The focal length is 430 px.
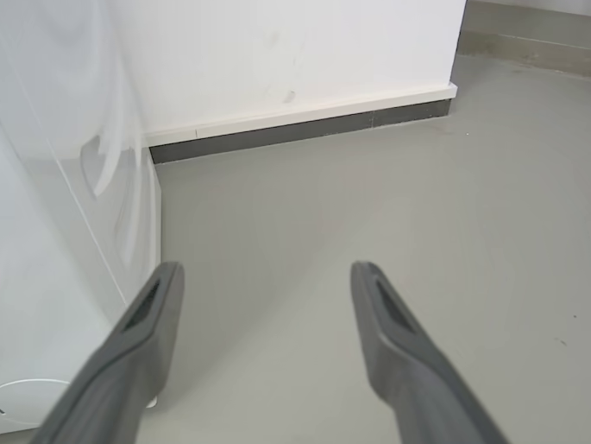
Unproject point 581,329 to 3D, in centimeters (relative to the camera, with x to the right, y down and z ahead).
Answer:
(39.1, 14.8, 60.5)

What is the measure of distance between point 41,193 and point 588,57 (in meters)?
1.391

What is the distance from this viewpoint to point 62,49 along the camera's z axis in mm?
392

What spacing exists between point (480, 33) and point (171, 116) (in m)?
0.965

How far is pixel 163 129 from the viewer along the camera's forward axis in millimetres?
904

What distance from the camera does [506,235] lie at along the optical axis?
74.4 centimetres

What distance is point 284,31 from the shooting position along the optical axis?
32.49 inches

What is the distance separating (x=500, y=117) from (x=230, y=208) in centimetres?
66.5

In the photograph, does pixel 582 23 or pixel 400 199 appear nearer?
pixel 400 199

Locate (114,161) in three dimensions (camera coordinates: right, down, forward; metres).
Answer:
(-0.223, -0.074, 0.514)

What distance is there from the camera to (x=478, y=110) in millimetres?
1056

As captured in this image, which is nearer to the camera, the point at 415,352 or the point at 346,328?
the point at 415,352

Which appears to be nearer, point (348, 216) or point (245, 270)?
point (245, 270)

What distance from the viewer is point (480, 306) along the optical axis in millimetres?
635

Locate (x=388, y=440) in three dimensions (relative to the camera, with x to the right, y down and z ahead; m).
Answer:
(0.108, 0.256, 0.493)

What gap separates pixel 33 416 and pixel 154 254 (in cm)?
28.7

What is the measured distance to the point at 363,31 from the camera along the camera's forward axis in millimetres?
858

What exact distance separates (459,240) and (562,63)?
0.829m

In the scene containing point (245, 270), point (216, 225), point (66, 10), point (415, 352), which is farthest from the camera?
point (216, 225)

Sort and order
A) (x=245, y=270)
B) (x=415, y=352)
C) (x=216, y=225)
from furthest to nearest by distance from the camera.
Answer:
(x=216, y=225), (x=245, y=270), (x=415, y=352)

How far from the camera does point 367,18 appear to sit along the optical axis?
2.763 feet

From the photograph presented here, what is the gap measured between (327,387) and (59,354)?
32.2 cm

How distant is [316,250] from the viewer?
0.728 meters
